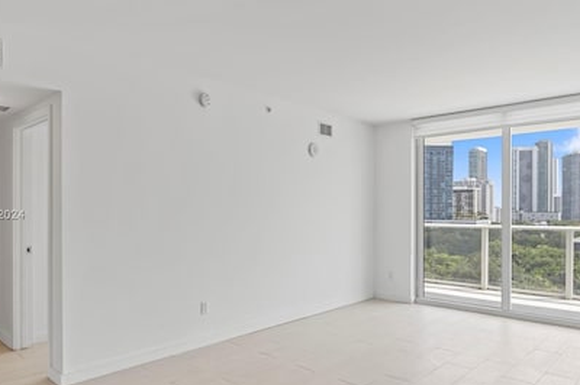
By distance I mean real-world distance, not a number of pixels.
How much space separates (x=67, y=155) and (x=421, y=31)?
2702 millimetres

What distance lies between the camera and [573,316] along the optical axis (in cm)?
492

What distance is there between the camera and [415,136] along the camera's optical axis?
623 cm

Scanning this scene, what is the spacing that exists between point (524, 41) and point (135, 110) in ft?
10.00

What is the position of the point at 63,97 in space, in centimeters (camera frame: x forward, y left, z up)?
(344, 166, 69)

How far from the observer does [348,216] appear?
6150 millimetres

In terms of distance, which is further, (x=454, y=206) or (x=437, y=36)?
(x=454, y=206)

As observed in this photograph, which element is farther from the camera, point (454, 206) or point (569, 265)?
point (454, 206)

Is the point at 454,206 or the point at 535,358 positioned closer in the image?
the point at 535,358

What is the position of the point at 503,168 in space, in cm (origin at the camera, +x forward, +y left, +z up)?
(549, -260, 28)

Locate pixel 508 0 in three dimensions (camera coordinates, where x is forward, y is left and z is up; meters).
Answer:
(2.70, -1.28, 1.12)

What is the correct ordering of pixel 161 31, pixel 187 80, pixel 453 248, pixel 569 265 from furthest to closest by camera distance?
pixel 453 248, pixel 569 265, pixel 187 80, pixel 161 31

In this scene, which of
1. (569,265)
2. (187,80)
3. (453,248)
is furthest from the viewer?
(453,248)

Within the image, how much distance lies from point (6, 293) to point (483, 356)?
4.50 metres

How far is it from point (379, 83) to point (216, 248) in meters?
2.25

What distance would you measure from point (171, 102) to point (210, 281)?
170 centimetres

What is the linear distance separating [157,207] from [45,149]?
154 cm

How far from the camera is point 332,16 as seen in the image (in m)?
2.96

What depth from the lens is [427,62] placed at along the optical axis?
3838mm

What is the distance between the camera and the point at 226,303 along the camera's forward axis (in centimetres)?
452

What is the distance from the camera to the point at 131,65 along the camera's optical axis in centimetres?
382

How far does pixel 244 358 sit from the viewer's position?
3906 mm

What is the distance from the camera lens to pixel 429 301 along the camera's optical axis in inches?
237
